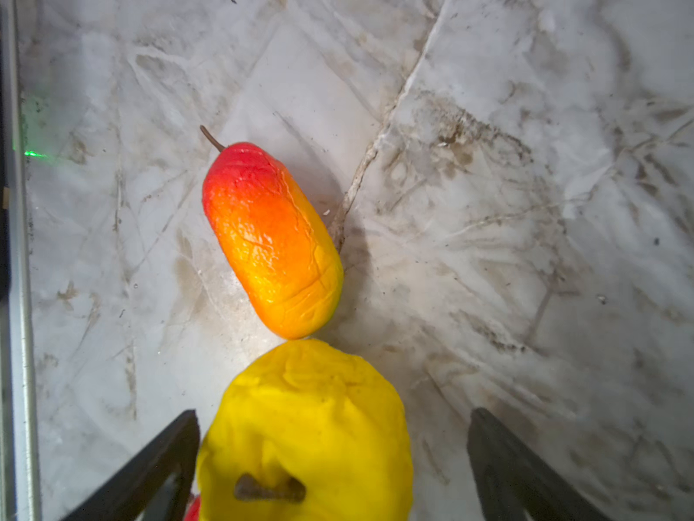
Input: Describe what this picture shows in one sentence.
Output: A gripper's two dark fingers are on either side of a yellow fake-looking fruit, with a red, orange and yellow one just beyond it on a grey and white marbled surface.
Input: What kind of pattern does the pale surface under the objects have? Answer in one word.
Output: Marbled
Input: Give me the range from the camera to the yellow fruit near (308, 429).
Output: 0.073 m
